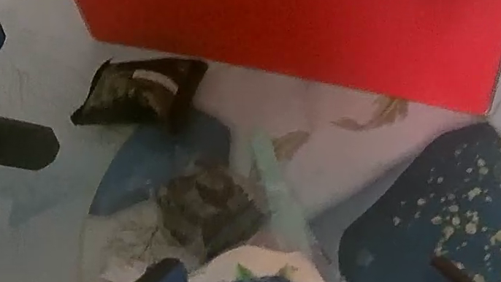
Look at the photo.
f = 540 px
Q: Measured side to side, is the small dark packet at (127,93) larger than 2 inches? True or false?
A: false
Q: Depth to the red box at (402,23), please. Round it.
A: 11 inches.
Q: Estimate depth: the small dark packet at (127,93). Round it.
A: The depth is 12 inches.
